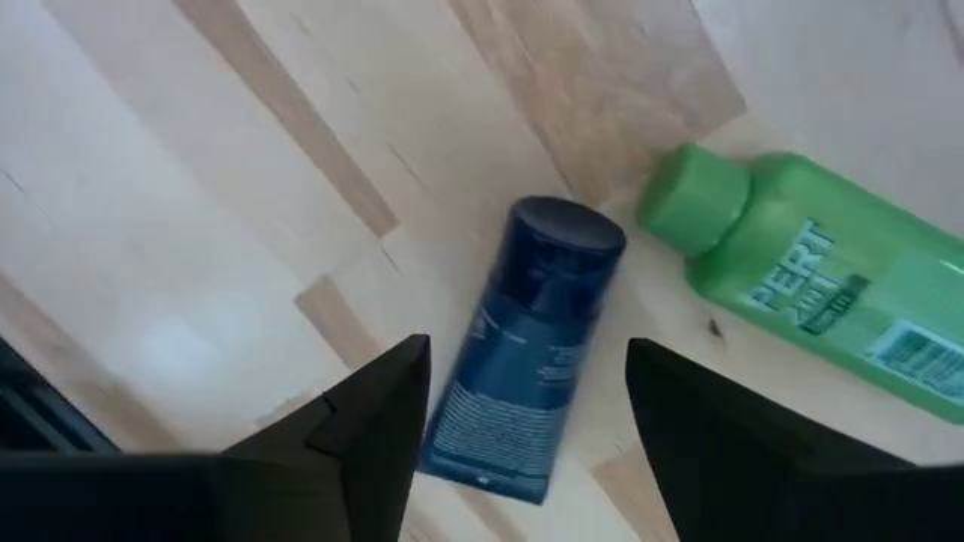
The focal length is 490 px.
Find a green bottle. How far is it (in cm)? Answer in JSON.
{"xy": [821, 262], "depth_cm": 9.9}
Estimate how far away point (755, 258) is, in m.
0.10
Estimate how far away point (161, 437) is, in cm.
16.8
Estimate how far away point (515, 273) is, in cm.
10.7
